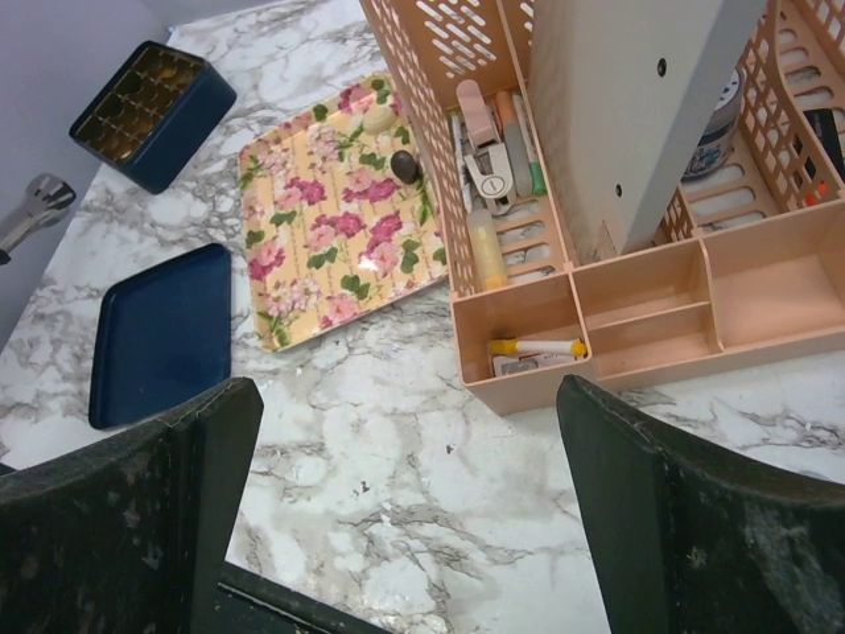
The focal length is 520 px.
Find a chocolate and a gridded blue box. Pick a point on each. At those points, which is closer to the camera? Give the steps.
Chocolate: at (405, 164), depth ≈ 51.8 cm
Gridded blue box: at (178, 140), depth ≈ 66.9 cm
Comparison: 51.8 < 66.9
Answer: chocolate
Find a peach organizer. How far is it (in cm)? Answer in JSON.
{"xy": [634, 284], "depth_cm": 36.1}
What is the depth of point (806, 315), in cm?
33.9
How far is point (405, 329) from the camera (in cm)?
47.1
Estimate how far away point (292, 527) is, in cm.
43.8
